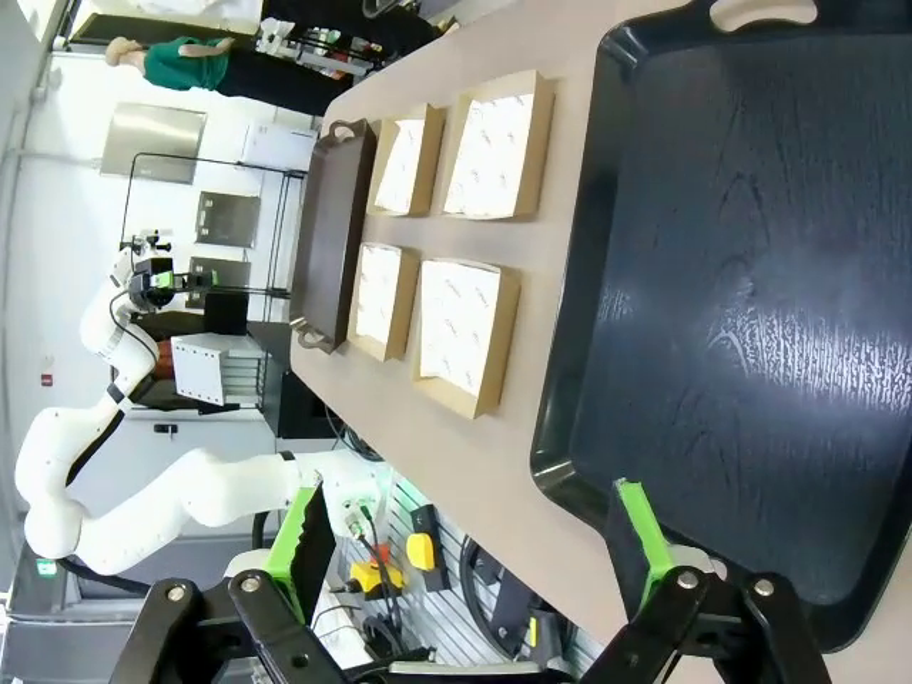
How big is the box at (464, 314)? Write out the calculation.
Actual size ~ 14.5 cm
Edge pixels: (449, 407), (473, 264)
Size in the image = sqrt((473 - 449)**2 + (407 - 264)**2) = 145 px
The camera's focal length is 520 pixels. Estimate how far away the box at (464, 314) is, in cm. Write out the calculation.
Distance from the camera = focal length * actual size / size in the image = 520 * 14.5 / 145 = 52.0 cm
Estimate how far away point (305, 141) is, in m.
3.767
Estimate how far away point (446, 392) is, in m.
0.530
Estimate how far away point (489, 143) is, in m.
0.494
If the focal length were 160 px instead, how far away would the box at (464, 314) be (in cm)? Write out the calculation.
Distance from the camera = focal length * actual size / size in the image = 160 * 14.5 / 145 = 16.0 cm
